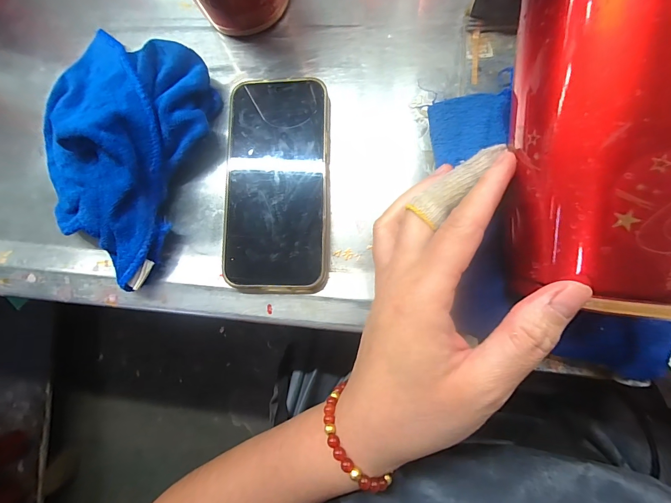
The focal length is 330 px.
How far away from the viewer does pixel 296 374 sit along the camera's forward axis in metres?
0.367

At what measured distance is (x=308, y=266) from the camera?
238mm

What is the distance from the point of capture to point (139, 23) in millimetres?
282

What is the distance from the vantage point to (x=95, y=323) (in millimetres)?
964

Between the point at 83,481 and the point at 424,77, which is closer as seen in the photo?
the point at 424,77

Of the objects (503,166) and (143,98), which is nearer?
(503,166)

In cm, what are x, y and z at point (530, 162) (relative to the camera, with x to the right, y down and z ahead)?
(9.2, -4.2, 15.7)

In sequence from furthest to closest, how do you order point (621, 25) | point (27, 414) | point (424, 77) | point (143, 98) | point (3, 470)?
point (27, 414), point (3, 470), point (424, 77), point (143, 98), point (621, 25)

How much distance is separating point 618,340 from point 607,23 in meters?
0.155

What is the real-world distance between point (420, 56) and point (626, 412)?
1.152 feet

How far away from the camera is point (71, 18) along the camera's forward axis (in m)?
0.288

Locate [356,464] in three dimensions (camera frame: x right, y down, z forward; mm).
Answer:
(10, 105, 165)

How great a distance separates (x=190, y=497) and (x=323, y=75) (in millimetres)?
312

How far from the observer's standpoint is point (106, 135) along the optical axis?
0.216 metres

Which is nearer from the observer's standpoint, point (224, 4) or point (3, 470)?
point (224, 4)

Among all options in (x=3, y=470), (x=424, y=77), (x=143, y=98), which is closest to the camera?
(x=143, y=98)

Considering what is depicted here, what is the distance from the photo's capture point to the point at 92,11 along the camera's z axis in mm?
288

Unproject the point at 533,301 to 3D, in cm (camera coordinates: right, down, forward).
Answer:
(8.5, 2.1, 14.3)

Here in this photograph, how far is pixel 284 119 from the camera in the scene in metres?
0.249

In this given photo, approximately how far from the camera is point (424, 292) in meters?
0.150

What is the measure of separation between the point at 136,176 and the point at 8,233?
0.148 meters

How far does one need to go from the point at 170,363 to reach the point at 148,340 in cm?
9.6

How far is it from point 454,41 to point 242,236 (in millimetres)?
216
